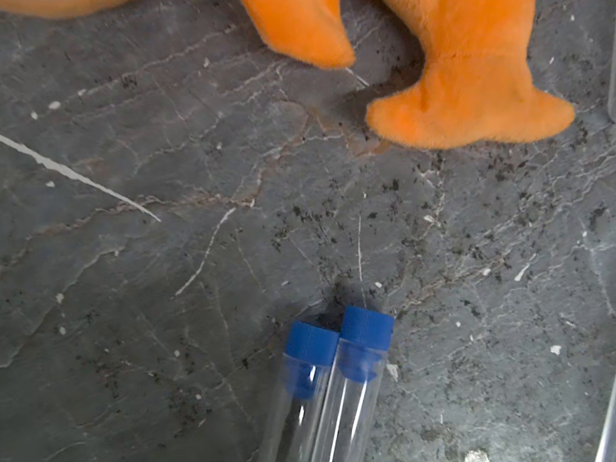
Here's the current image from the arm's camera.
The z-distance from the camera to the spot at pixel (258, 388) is 5.1 in.
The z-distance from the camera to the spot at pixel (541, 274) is 5.5 in.
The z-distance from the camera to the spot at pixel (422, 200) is 5.6 in.
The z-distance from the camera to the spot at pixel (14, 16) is 5.7 in.
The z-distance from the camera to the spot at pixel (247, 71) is 5.7 in.
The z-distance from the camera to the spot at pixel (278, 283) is 5.3 in.
